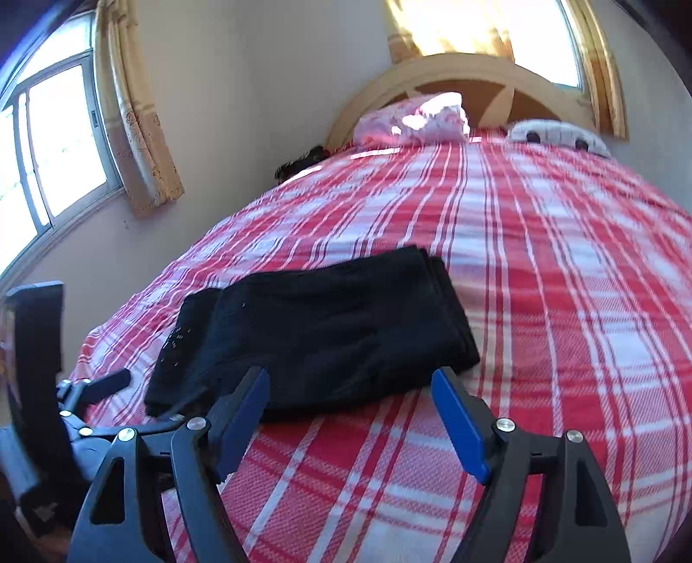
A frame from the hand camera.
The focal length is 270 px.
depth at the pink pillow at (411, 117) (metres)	0.956
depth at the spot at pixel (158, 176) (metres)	0.933
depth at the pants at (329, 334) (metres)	0.207
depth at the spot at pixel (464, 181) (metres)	0.508
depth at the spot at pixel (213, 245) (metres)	0.528
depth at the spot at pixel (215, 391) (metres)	0.179
